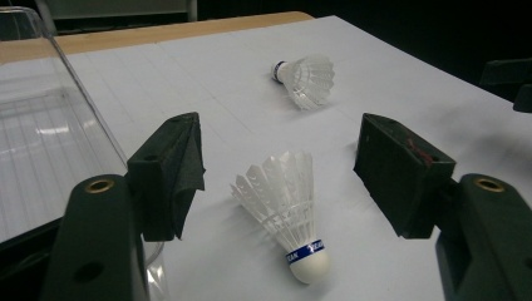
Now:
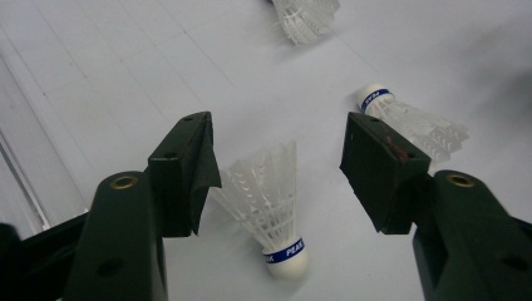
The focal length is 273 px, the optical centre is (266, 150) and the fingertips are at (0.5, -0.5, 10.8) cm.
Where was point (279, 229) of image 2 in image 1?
[299, 227]
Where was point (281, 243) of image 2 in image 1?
[302, 243]
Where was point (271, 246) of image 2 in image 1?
[292, 246]
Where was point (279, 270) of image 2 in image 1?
[301, 267]
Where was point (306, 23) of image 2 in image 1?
[308, 97]
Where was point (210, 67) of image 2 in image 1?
[233, 120]
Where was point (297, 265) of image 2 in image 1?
[319, 263]
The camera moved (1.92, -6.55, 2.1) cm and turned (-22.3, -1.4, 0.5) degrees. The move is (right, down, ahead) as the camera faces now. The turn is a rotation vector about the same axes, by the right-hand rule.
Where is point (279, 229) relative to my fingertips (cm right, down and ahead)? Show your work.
Same point in image 1: (299, 227)
Lens distortion: small
Corrected for the turn = (299, 227) rotated by (22.3, 1.4, -0.5) degrees = (305, 118)
Disparity in y = 118 - 229 = -111 px
Pixels from centre = 118 - 150 = -32 px
Depth = (focal length * move down - pixels from centre * move ahead) / disparity = (273 * (-6.55) - (-32) * 2.1) / (-111) = (-1788.15 - (-67.2)) / (-111) = -1720.95 / (-111) = 15.5 cm
Right of the camera = (x - centre x) * depth / focal length = (279 - 266) * 15.5 / 273 = 0.7 cm
Down from the camera = (y - centre y) * depth / focal length = (229 - 150) * 15.5 / 273 = 4.5 cm
From the fingertips = (right, down, depth) - fingertips = (0.7, 4.5, 15.5) - (0.5, -0.5, 10.8) = (0.2, 5.0, 4.7) cm
Between the fingers? no
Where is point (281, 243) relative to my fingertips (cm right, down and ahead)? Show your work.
Same point in image 1: (302, 243)
Lens distortion: small
Corrected for the turn = (302, 243) rotated by (22.3, 1.4, -0.5) degrees = (307, 133)
Disparity in y = 133 - 243 = -110 px
Pixels from centre = 133 - 150 = -17 px
Depth = (focal length * move down - pixels from centre * move ahead) / disparity = (273 * (-6.55) - (-17) * 2.1) / (-110) = (-1788.15 - (-35.7)) / (-110) = -1752.45 / (-110) = 15.9 cm
Right of the camera = (x - centre x) * depth / focal length = (281 - 266) * 15.9 / 273 = 0.9 cm
Down from the camera = (y - centre y) * depth / focal length = (243 - 150) * 15.9 / 273 = 5.4 cm
From the fingertips = (right, down, depth) - fingertips = (0.9, 5.4, 15.9) - (0.5, -0.5, 10.8) = (0.4, 5.9, 5.1) cm
Between the fingers? no
